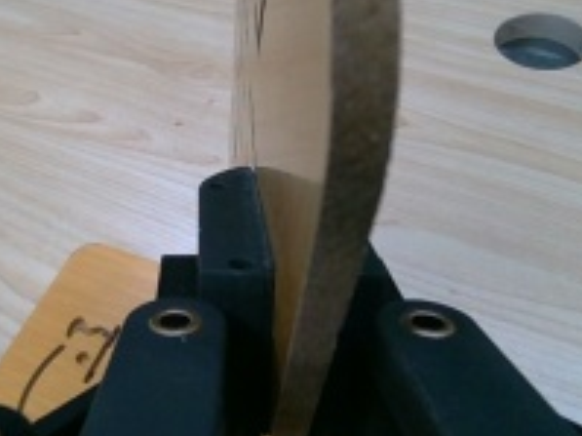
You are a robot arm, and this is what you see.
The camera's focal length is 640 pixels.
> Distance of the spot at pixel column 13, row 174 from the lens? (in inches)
About 13.5 in from the camera.
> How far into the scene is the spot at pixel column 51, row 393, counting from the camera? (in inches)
It's roughly 10.1 in from the lens.
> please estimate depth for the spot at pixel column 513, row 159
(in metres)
Around 0.321 m.
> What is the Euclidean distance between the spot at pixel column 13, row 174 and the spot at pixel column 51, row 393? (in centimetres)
roughly 14.3 cm
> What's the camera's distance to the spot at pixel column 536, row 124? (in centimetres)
Approximately 33.4 cm.
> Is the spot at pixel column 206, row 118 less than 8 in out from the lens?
no
